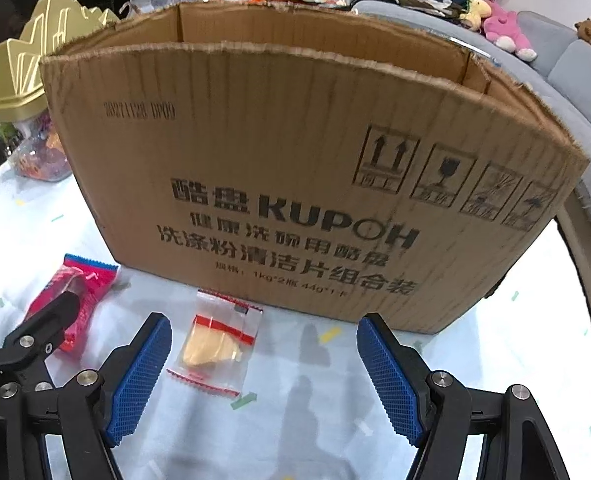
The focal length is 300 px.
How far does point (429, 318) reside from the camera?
16.6cm

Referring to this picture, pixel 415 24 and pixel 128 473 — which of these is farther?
pixel 415 24

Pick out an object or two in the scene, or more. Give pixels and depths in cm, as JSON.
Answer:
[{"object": "open cardboard box", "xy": [309, 170], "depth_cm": 10.1}, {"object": "yellow snack", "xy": [218, 344], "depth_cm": 16.1}]

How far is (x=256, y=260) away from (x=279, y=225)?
0.031 meters

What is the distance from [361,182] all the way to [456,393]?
0.245 ft

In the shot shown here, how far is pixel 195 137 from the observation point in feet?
0.322

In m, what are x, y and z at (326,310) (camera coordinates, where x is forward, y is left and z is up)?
(0.177, -0.019, -0.042)

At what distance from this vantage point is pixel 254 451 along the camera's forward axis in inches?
5.27

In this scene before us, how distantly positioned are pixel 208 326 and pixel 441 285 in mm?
128

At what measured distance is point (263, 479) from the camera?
0.124 metres

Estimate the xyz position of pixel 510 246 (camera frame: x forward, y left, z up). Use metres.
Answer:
(0.109, -0.094, -0.003)

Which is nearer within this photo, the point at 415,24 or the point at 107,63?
the point at 107,63

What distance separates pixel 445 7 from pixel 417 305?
2249mm

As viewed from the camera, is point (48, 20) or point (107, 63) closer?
point (107, 63)

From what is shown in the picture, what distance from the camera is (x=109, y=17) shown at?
0.785ft

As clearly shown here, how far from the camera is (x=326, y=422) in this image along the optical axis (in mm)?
148

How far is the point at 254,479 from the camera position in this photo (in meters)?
0.124

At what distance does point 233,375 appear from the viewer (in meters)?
0.158
